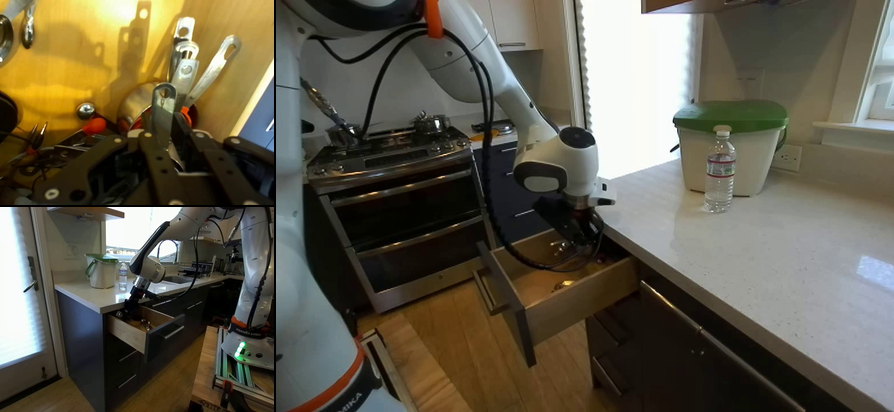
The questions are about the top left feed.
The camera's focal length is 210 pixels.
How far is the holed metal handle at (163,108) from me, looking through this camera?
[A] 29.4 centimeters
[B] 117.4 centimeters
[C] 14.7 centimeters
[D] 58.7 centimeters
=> C
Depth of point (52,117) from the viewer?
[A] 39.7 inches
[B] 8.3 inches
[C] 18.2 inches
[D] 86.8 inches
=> B
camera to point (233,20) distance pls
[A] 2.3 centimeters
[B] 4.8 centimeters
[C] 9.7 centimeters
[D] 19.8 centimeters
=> D
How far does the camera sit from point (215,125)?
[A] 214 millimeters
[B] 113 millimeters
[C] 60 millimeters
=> A
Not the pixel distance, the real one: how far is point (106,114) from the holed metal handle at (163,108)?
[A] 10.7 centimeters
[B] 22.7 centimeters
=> A
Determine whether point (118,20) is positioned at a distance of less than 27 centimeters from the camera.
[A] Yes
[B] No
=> A
